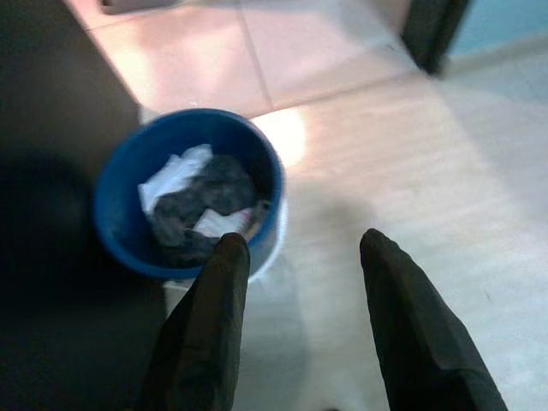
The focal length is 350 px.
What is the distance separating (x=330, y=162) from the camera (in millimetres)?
832

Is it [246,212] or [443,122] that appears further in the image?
[443,122]

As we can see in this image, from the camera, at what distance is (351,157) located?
0.83m

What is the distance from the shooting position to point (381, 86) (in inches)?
35.67

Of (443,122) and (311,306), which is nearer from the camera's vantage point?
(311,306)

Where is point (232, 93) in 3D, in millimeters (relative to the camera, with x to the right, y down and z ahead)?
(-119, -295, 934)

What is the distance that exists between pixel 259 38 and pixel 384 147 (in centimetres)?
49.0

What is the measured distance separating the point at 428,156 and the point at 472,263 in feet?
0.87

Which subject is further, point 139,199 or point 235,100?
point 235,100

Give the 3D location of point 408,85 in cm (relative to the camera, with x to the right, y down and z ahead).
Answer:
(33.9, -30.8, 90.2)

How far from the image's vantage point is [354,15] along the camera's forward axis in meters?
1.01

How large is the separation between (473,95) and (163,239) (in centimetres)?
82.0

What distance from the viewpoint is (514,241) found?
708mm

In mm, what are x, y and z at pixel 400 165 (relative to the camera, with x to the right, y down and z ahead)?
(288, -90, 818)

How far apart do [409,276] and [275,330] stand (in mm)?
633

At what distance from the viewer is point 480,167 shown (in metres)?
0.80

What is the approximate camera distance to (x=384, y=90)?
35.46 inches

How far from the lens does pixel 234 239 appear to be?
9.4 centimetres

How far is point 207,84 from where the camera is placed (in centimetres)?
94.9

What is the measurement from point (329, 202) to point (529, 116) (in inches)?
21.38

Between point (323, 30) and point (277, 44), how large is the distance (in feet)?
0.45
